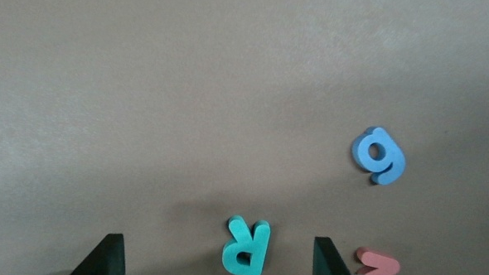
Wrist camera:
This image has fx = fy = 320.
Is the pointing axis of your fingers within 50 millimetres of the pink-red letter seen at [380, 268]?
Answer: No
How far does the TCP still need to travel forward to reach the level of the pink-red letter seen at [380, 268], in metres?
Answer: Around 0.03 metres forward.
